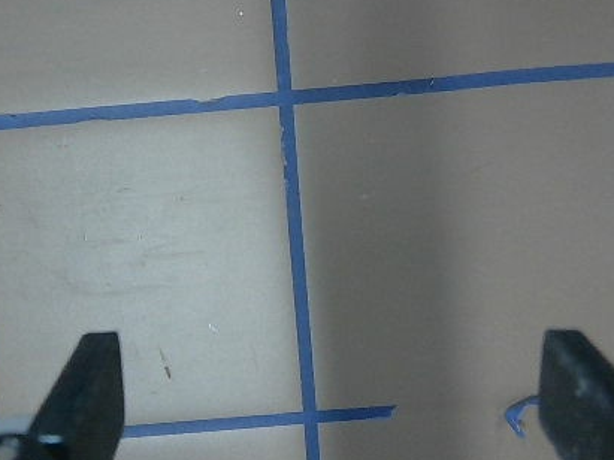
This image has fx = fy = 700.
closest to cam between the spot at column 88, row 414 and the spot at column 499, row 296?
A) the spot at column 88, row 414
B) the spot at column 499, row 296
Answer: A)
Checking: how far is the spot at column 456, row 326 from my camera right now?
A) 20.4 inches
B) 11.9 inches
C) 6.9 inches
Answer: A)
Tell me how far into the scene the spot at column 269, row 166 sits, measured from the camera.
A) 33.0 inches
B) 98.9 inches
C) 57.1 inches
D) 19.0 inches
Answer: D)
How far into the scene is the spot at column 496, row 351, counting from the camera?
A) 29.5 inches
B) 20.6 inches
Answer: B)
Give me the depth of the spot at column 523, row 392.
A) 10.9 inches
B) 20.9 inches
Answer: B)
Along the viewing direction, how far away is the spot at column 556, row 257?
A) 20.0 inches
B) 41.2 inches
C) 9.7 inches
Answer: A)
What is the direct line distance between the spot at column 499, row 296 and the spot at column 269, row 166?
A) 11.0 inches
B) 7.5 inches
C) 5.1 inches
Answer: B)
